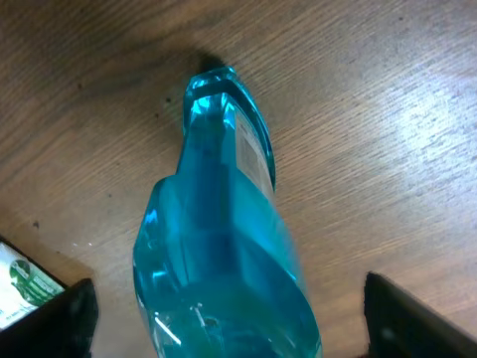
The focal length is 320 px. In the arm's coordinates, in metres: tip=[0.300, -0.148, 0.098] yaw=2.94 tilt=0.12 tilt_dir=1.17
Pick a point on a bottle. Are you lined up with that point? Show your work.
Bottle: at (226, 308)
Where the gripper would land: (223, 142)
Gap right in the picture ≈ 0.003 m
Gap up in the picture ≈ 0.027 m, ignoring height (the point only appears below the landing spot because of the viewpoint)
Picture right, in the arm's axes = (cos(yaw), sin(yaw)) = (cos(2.94), sin(2.94)) = (-0.980, 0.200)
Picture up, in the arm's axes = (-sin(yaw), cos(yaw)) = (-0.200, -0.980)
Move = gap right × picture right + gap up × picture up = 0.003 × (-0.980, 0.200) + 0.027 × (-0.200, -0.980) = (-0.008, -0.026) m
Goal = tip + move = (0.300, -0.148) + (-0.008, -0.026) = (0.292, -0.174) m
Length of the move = √((-0.008)² + (-0.026)²) = 0.027 m
Lined up (within 0.02 m)? 0.027 ≥ 0.02, so no
